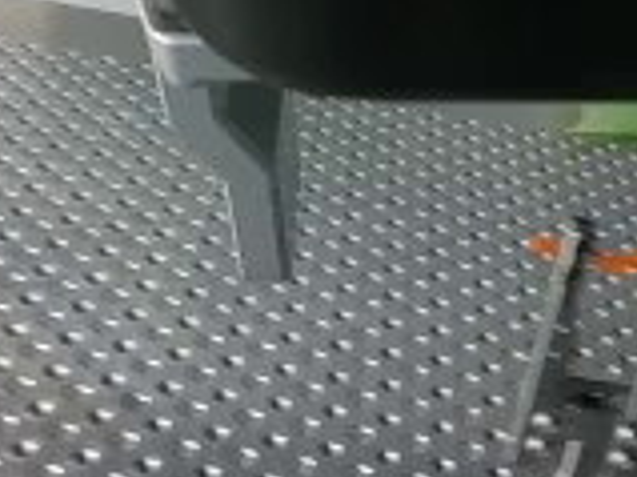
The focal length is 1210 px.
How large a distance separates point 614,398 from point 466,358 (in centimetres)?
21.3

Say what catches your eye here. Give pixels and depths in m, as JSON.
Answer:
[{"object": "clip", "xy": [598, 342], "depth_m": 0.508}]

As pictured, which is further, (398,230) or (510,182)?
(510,182)

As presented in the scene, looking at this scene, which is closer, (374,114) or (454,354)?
(454,354)

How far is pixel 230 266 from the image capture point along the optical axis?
20.31 inches

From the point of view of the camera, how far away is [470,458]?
434 millimetres

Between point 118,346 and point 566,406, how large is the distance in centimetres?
23.6

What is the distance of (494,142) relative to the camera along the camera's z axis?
2.133ft

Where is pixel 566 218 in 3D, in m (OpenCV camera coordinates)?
(0.122, -0.010, 0.591)

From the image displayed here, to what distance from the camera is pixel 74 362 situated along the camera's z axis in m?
0.452

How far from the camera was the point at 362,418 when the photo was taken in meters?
0.445

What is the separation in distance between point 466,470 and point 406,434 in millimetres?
26

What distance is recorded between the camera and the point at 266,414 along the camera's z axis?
441 mm

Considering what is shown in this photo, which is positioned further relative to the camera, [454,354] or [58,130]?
[58,130]

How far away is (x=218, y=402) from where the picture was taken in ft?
1.449

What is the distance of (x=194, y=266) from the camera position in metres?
0.513

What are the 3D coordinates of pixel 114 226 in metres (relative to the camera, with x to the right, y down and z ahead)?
(-0.087, -0.005, 0.532)

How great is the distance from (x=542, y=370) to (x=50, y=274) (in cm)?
28.0
